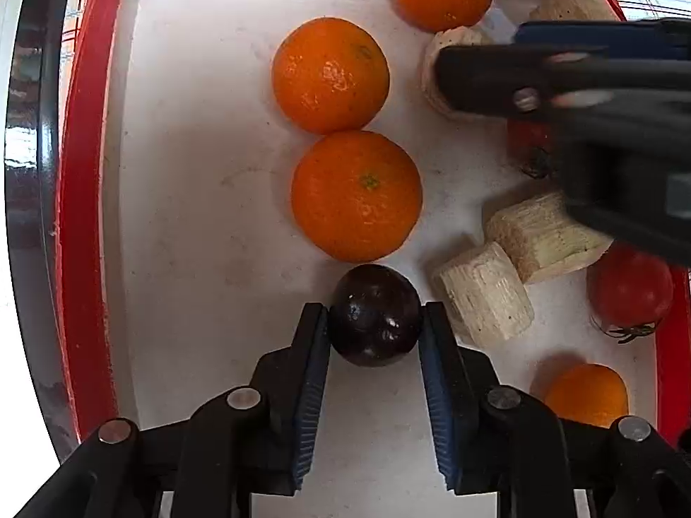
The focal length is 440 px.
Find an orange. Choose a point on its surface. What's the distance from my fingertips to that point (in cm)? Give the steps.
Where the fingertips would meet: at (371, 316), depth ≈ 13.1 cm
Orange: at (357, 187), depth ≈ 10.8 cm
Ahead = object depth - fingertip depth = 10.8 - 13.1 = -2.3 cm
Right of the fingertips ≈ -0.4 cm
Down from the fingertips ≈ -3.9 cm
Total distance = sqrt(ahead^2 + right^2 + down^2) = sqrt((-2.3)^2 + (-0.4)^2 + (-3.9)^2) = 4.5 cm
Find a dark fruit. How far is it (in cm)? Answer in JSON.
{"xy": [376, 308], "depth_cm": 11.0}
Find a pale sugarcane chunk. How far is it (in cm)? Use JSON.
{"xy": [545, 244], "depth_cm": 12.3}
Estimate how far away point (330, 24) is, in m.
0.116
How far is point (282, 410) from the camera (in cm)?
7.5
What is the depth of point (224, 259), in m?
0.126
